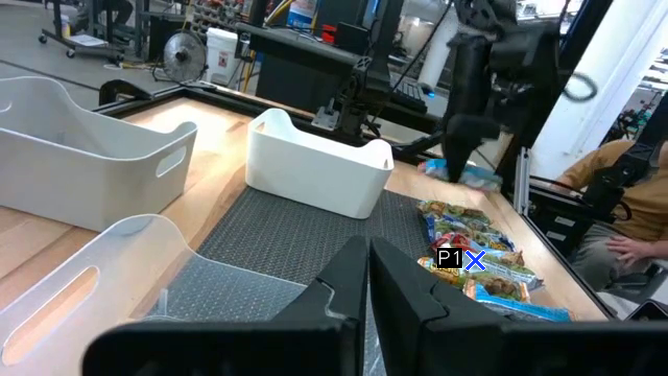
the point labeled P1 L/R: Right.
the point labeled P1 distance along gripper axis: 24.3 cm.
